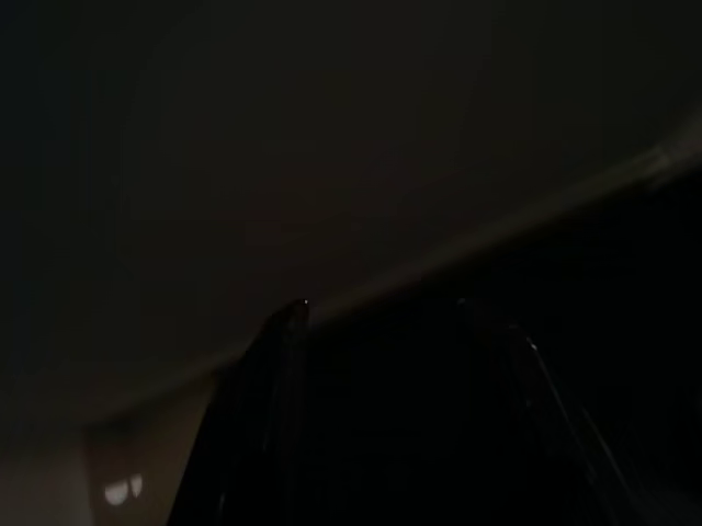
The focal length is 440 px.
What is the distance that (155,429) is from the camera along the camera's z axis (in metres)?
0.739

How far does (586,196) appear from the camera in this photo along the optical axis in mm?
533

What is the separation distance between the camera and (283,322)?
0.304 feet

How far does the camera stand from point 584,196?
1.740 feet

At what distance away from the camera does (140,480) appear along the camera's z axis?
72.8cm

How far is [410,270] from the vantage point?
0.565m

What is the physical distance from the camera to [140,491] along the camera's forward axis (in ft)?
2.379

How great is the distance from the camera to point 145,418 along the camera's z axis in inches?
29.43
